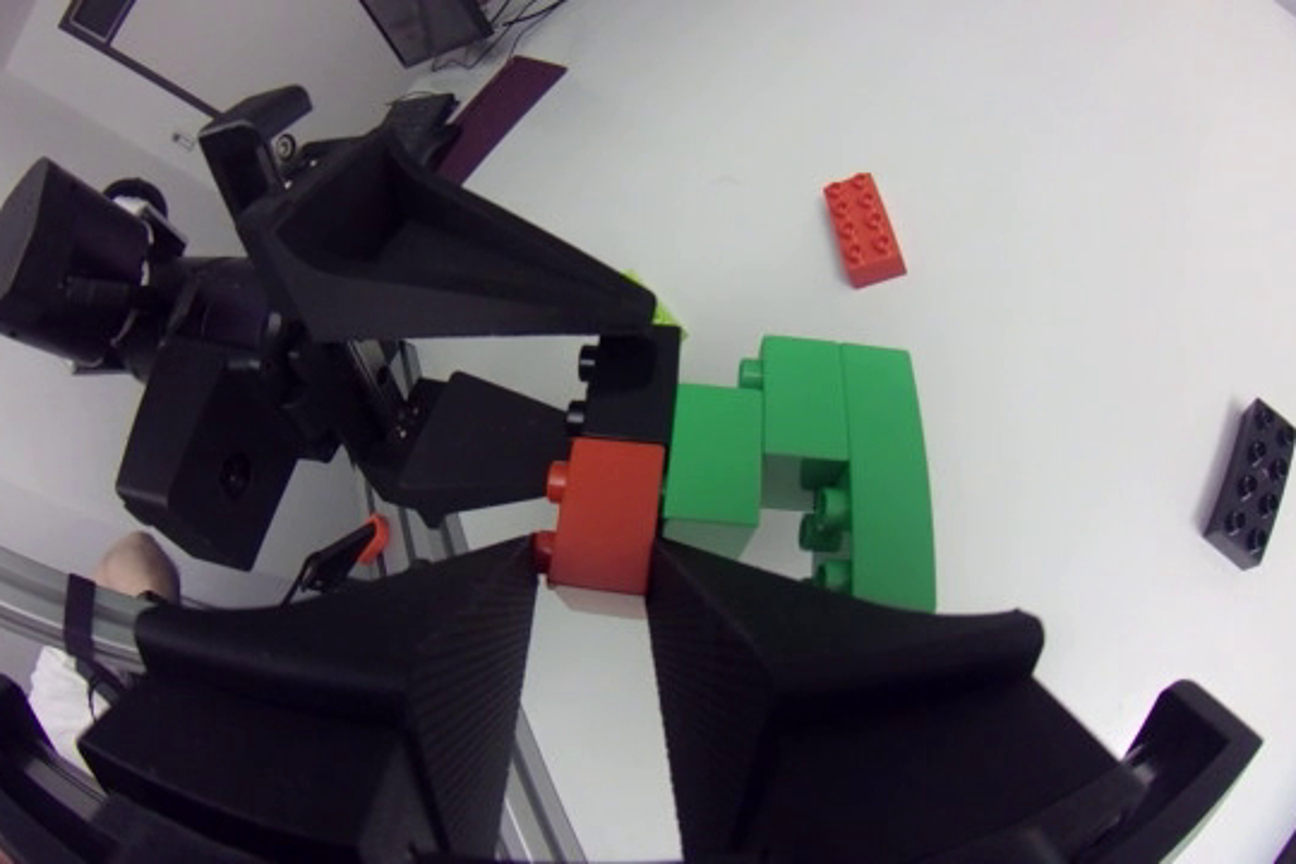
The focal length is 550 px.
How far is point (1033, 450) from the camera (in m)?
0.18
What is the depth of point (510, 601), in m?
0.08
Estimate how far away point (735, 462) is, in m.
0.11
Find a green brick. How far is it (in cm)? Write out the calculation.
Location: (711, 488)
Edge pixels: (667, 465), (760, 475)
Size in the image = sqrt((760 - 667)**2 + (475 - 465)**2) = 94 px
Real size ~ 1.9 cm
Distance = focal length * real size / size in the image = 550 * 1.9 / 94 = 11.1 cm
